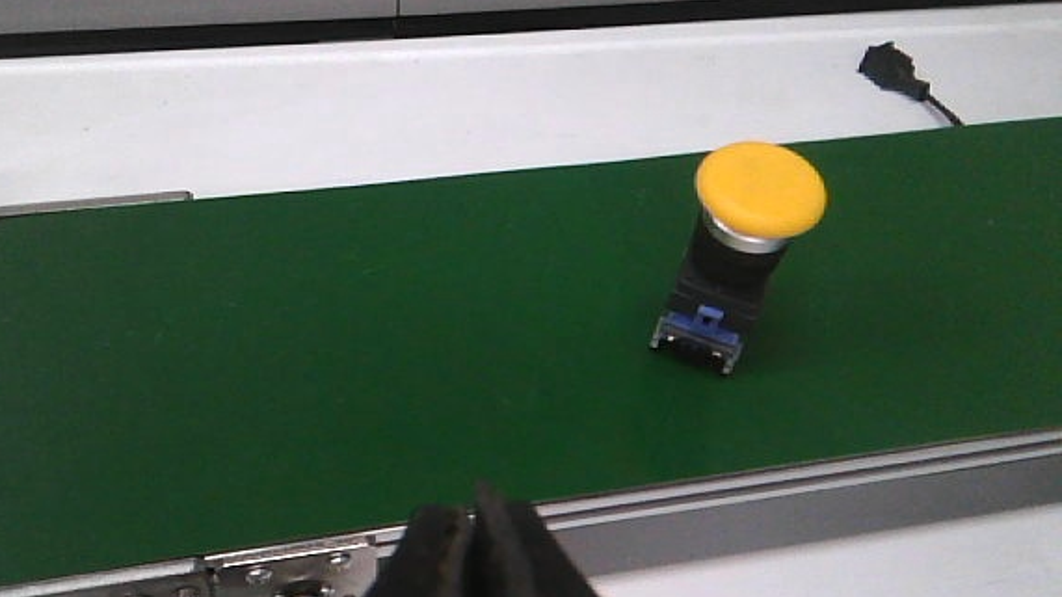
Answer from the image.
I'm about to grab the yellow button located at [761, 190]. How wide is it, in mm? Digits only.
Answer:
38
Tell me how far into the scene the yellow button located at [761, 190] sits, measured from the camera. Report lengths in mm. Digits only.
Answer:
278
